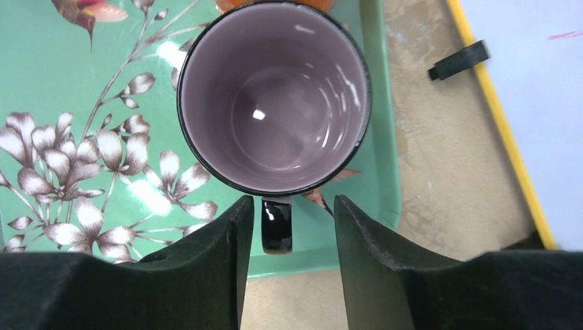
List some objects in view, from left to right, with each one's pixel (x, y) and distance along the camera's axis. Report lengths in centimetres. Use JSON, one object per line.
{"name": "green floral tray", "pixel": [95, 158], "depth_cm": 22.0}
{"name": "whiteboard", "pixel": [534, 68], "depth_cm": 18.1}

